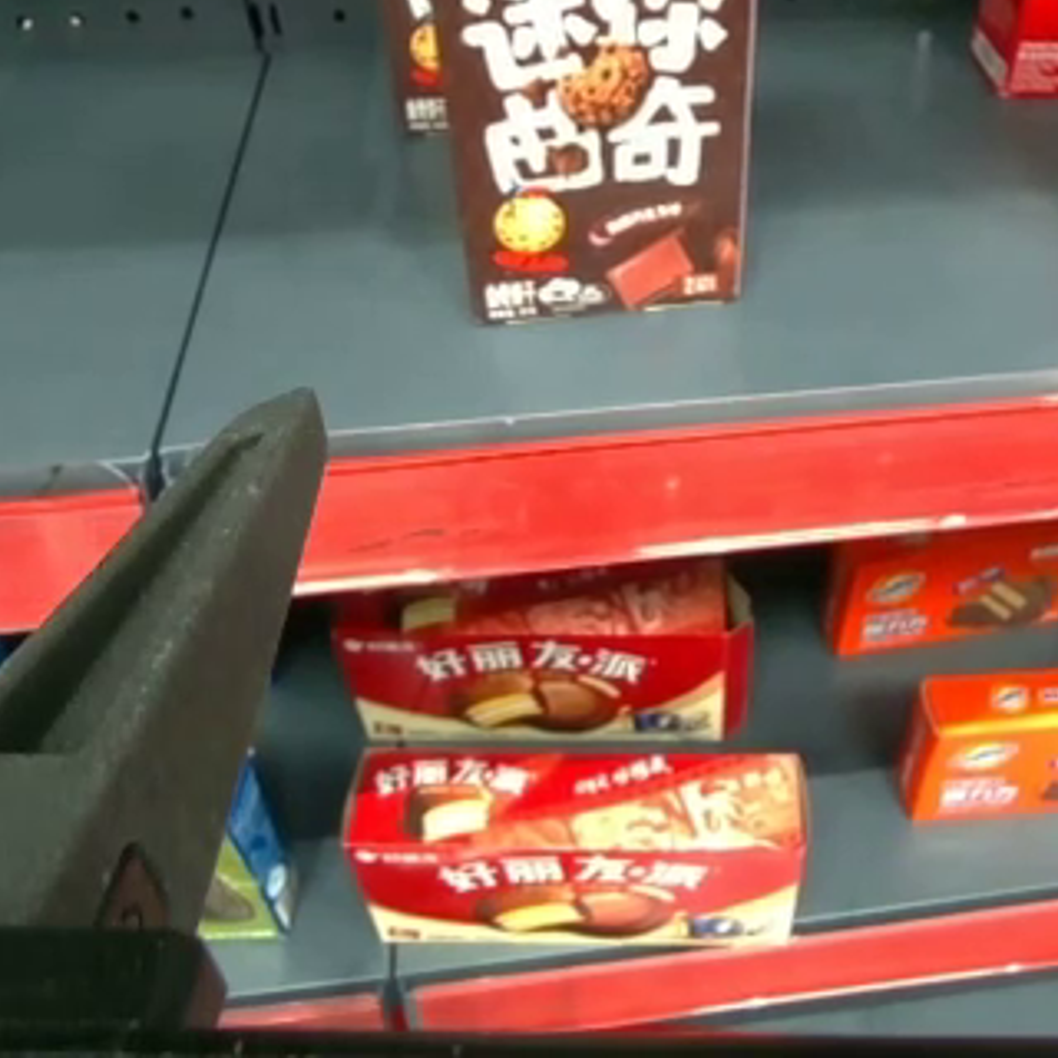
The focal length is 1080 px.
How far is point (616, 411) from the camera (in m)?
0.337
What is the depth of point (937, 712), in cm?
63.5
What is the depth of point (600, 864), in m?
0.562
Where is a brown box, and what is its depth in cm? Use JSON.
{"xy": [557, 84], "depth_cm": 30.7}
